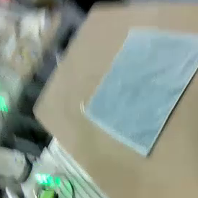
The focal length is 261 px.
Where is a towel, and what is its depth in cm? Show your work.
Location: (148, 84)
Opposite edges: (112, 137), (174, 32)
Size in the image = √((174 − 112)² + (137 − 32)²) = 122 px
True size ≈ 34.7 cm
Depth = focal length × true size ÷ size in the image = 261 × 34.7 ÷ 122 = 74.2 cm
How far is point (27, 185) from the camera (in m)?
1.032
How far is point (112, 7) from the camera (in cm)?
102.1
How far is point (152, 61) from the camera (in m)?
0.724
